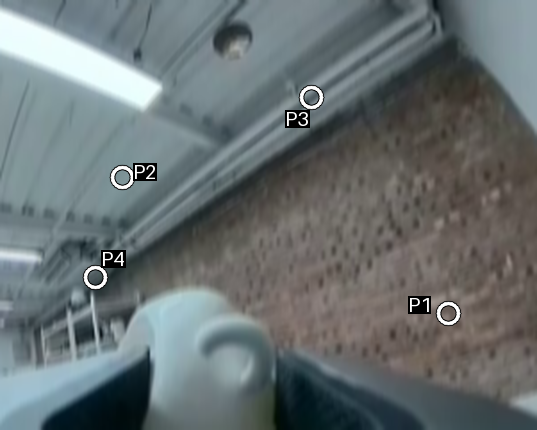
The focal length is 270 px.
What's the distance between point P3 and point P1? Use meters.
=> 1.54 metres.
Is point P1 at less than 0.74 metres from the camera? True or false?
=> False.
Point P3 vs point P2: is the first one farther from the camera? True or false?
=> False.
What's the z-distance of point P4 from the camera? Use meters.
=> 3.53 metres.
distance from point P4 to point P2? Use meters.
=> 2.25 metres.
